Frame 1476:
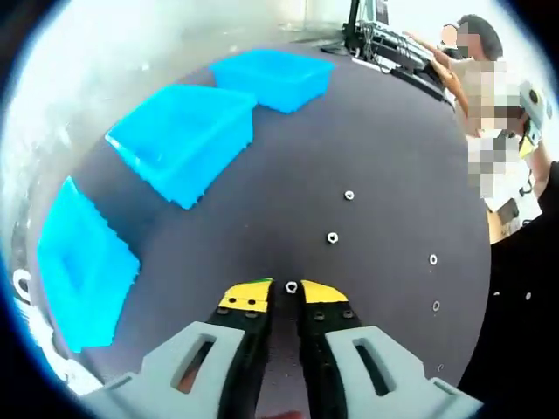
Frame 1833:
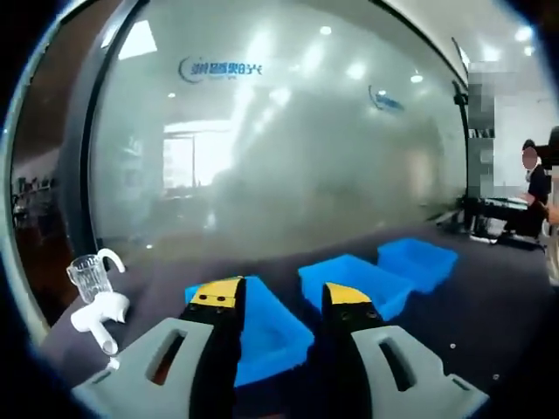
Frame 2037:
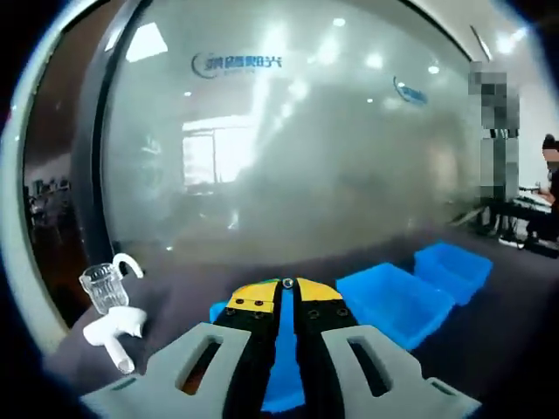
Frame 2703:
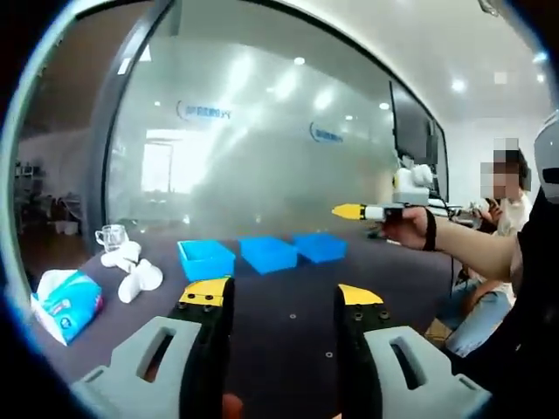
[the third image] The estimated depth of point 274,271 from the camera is 16.6 inches.
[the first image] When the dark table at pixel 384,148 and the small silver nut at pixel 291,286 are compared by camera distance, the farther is the dark table.
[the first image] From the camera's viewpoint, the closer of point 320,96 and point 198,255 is point 198,255.
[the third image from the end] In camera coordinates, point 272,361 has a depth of 5.0 inches.
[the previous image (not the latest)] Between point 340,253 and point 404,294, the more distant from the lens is point 340,253.
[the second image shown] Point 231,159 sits 17.6 inches from the camera.
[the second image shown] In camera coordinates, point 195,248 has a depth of 17.3 inches.
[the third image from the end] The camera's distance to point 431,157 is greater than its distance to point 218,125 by 12.9 inches.
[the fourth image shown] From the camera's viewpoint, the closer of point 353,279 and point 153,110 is point 353,279.
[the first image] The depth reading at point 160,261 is 4.9 inches.
